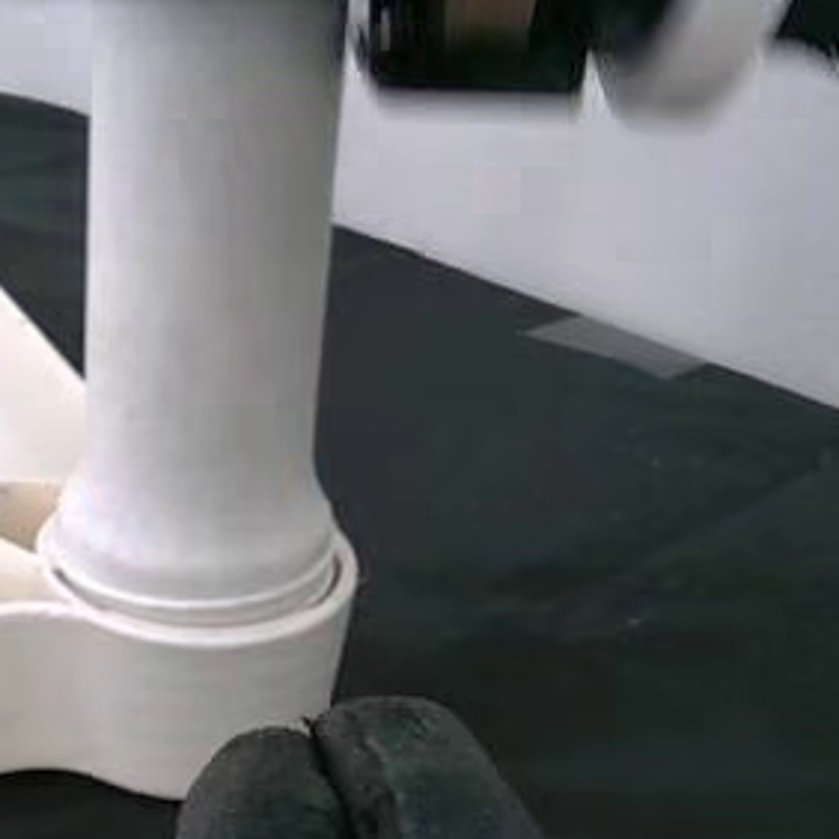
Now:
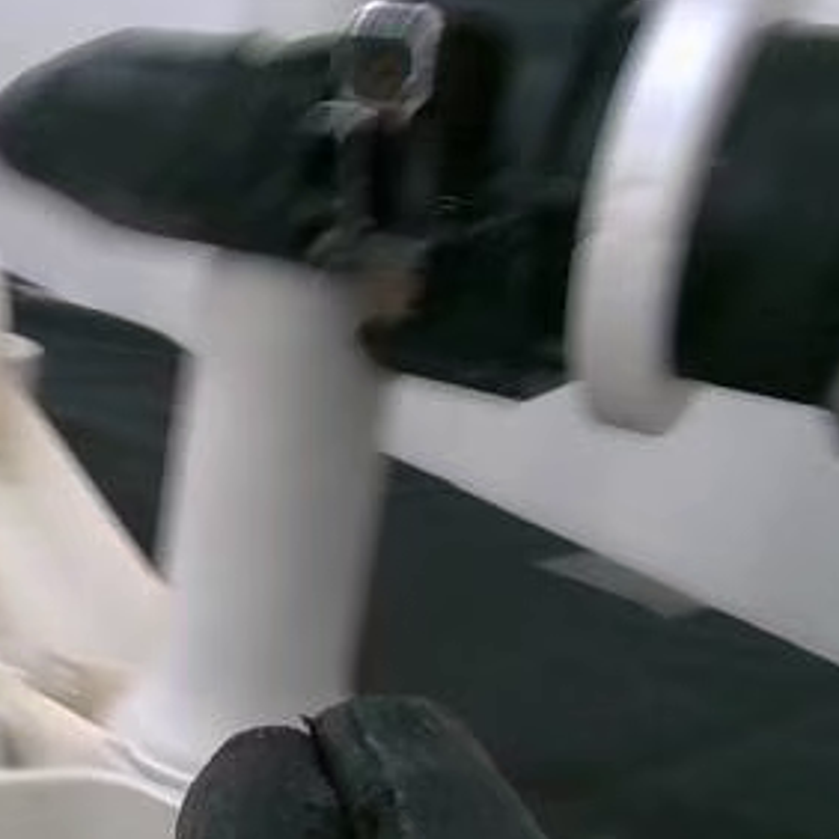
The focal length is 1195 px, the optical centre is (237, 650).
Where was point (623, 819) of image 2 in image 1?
[633, 604]
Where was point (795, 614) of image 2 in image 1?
[799, 360]
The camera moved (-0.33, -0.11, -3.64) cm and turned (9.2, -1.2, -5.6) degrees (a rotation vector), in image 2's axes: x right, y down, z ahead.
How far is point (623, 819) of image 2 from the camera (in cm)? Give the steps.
Match in image 1: (633, 604)
Lens distortion: small
With the camera's turn undone = (633, 604) rotated by (-9.2, 1.2, 5.6) degrees = (658, 838)
Shift in x = 658 - 623 = 35 px
Pixels from centre = 658 - 237 = 421 px
Depth = (focal length · move right - pixels from centre · move ahead) / shift = (1195 · (-0.33) - 421 · (-3.64)) / 35 = (-394.35 - (-1532.44)) / 35 = 1138.09 / 35 = 32.5 cm
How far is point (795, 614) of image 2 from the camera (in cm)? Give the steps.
Match in image 1: (799, 360)
Lens distortion: small
With the camera's turn undone = (799, 360) rotated by (-9.2, 1.2, 5.6) degrees = (833, 611)
Shift in x = 833 - 795 = 38 px
Pixels from centre = 833 - 237 = 596 px
Depth = (focal length · move right - pixels from centre · move ahead) / shift = (1195 · (-0.33) - 596 · (-3.64)) / 38 = (-394.35 - (-2169.44)) / 38 = 1775.09 / 38 = 46.7 cm
